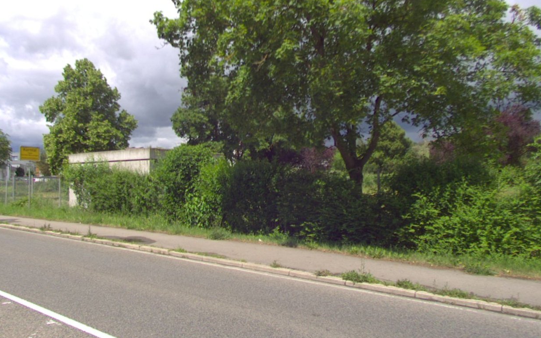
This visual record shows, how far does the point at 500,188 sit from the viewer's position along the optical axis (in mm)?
9374

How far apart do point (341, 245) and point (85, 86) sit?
32004 mm

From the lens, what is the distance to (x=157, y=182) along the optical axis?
50.0 ft

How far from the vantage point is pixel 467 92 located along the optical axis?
10.2 m

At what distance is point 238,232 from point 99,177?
7381 millimetres

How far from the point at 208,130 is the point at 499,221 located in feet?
98.7

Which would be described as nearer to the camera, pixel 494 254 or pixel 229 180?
pixel 494 254

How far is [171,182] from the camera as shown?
47.0 ft

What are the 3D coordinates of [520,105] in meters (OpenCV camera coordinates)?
(5.56, -1.39, 10.78)

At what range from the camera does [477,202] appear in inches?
380

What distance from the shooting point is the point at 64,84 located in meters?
36.5

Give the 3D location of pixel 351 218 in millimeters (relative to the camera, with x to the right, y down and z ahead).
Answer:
(1881, 1158, 10821)

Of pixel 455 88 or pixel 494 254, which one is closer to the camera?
pixel 494 254

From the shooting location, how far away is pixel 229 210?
13.3m

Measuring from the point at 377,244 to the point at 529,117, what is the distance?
416 cm

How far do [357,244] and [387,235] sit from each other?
71 cm

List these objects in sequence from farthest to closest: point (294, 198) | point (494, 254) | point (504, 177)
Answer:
point (294, 198) → point (504, 177) → point (494, 254)

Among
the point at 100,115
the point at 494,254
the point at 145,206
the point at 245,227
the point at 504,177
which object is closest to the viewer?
the point at 494,254

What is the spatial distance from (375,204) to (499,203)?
7.76 ft

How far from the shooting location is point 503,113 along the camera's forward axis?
38.9ft

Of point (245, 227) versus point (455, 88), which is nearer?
point (455, 88)

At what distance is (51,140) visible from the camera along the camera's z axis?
34.5m

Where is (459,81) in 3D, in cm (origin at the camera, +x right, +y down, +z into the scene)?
(435, -198, 1099)
